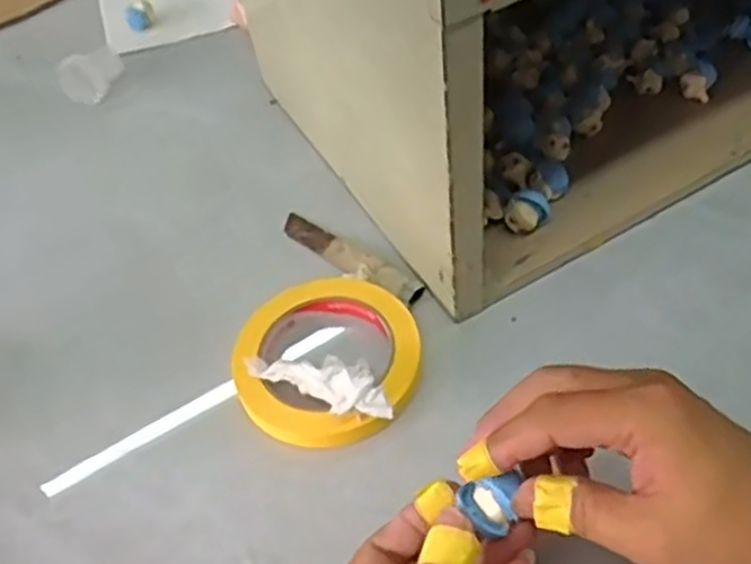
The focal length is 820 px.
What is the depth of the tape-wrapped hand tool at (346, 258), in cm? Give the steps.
Edge pixels: (285, 224), (421, 295)
Physical span across the line of sight ≈ 10.2 cm
Apparent span = √((421 - 285)² + (295 - 224)²) = 153 px
Distance from the camera = focal length · physical span / apparent span = 820 · 10.2 / 153 = 54.7 cm
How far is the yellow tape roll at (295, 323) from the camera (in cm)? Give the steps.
Edge pixels: (230, 362), (421, 362)
Physical span across the line of sight ≈ 11.3 cm
Apparent span = 421 - 230 = 191 px
Distance from the camera = focal length · physical span / apparent span = 820 · 11.3 / 191 = 48.5 cm
